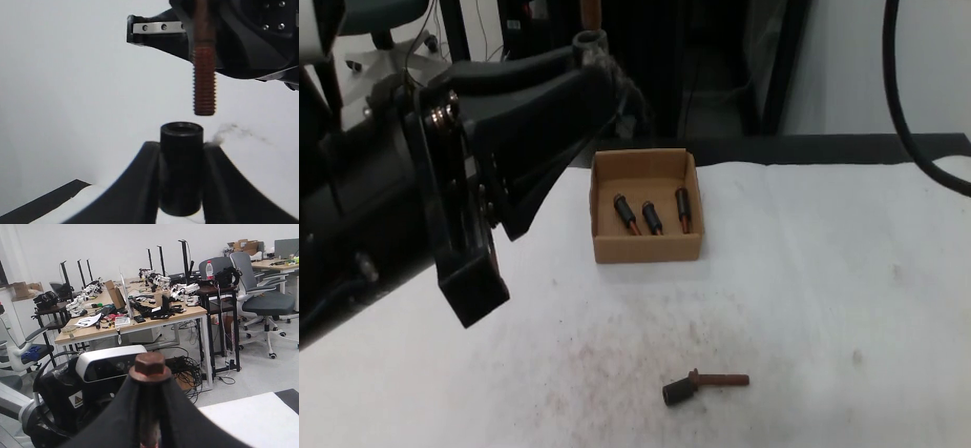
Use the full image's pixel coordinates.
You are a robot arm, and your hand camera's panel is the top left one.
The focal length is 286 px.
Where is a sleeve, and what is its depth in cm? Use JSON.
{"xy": [181, 179], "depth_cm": 10.8}
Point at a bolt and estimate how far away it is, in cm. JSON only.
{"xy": [203, 84], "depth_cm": 12.8}
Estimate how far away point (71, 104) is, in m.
0.807
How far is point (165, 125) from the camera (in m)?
0.119
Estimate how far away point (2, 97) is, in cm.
91.3
